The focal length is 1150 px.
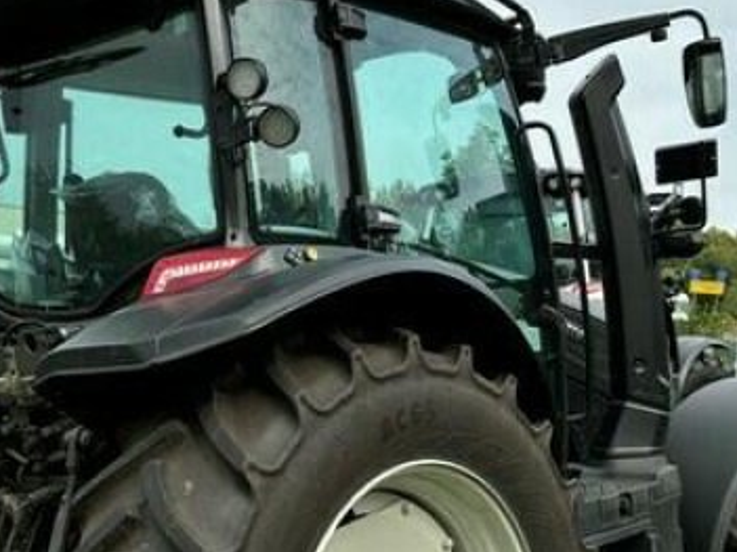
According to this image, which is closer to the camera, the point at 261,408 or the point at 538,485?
the point at 261,408

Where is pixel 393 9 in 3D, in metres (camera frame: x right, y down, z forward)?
(0.07, -0.75, 3.35)

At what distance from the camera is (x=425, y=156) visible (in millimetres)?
3459

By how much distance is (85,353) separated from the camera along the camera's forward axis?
2.31 meters

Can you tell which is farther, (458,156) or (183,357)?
(458,156)

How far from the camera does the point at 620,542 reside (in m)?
3.83

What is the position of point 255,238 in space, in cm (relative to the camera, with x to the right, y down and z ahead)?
(-27, -9, 278)

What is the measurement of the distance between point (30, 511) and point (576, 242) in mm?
2184

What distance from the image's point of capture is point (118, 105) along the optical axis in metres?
3.09

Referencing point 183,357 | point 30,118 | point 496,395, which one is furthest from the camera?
point 30,118

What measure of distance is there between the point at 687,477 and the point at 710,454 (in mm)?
121

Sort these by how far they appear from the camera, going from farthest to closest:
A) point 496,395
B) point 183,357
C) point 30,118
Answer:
point 30,118, point 496,395, point 183,357

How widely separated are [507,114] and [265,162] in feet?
4.02

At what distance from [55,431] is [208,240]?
632mm

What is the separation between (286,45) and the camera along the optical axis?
298cm

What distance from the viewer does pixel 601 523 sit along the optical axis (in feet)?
11.8

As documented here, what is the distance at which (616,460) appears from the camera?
13.2 feet

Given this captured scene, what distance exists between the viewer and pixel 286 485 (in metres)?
2.25

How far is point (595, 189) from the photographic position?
4058 millimetres

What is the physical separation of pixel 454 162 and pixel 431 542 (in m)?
1.26

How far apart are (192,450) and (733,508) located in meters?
2.47

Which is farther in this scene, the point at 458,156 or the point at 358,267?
the point at 458,156

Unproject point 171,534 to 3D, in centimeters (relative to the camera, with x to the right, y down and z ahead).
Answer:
(-37, 49, 214)
